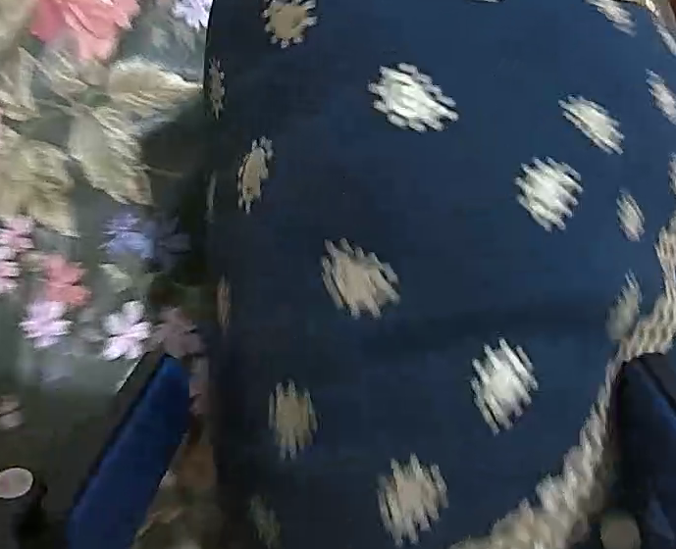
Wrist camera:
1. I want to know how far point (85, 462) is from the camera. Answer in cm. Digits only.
8.4
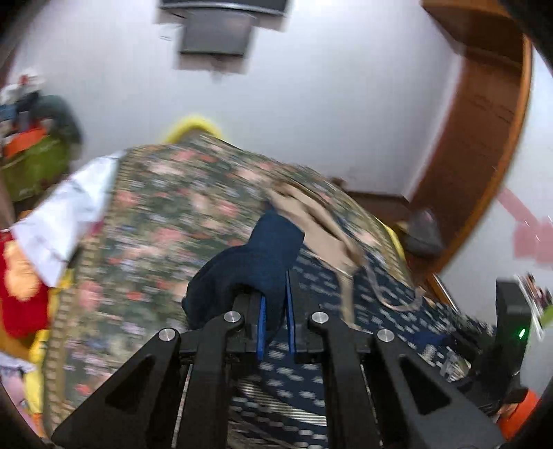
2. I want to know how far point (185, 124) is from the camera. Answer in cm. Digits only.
114.5
